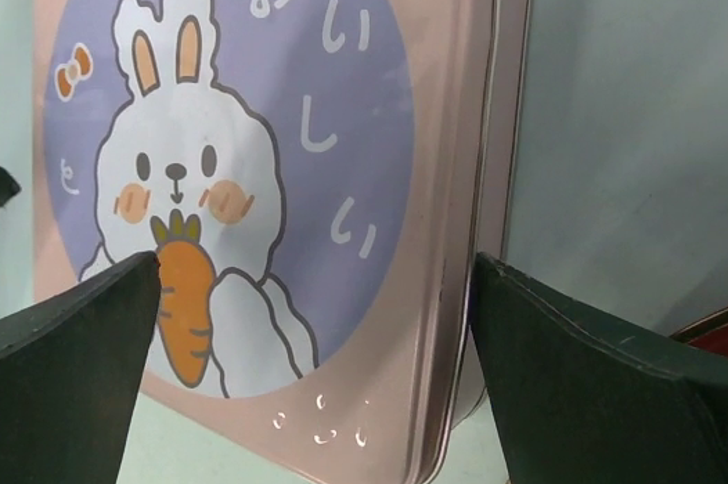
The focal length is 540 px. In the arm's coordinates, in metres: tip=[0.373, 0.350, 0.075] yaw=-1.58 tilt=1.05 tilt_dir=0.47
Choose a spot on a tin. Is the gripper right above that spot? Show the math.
Tin: pixel (278, 49)
Where the gripper would land: (310, 262)
Error right in the picture ~ -0.001 m
Error up in the picture ~ 0.057 m
Picture right, in the arm's axes = (cos(yaw), sin(yaw)) = (cos(-1.58), sin(-1.58)) = (-0.009, -1.000)
Picture up, in the arm's axes = (-sin(yaw), cos(yaw)) = (1.000, -0.009)
Move = error right * picture right + error up * picture up = -0.001 * (-0.009, -1.000) + 0.057 * (1.000, -0.009) = (0.057, 0.000) m
Target = tip + move = (0.373, 0.350) + (0.057, 0.000) = (0.430, 0.350) m
Length of the move = sqrt(0.057**2 + 0.000**2) = 0.057 m
Lined up (within 0.02 m)? 0.057 >= 0.02, so no
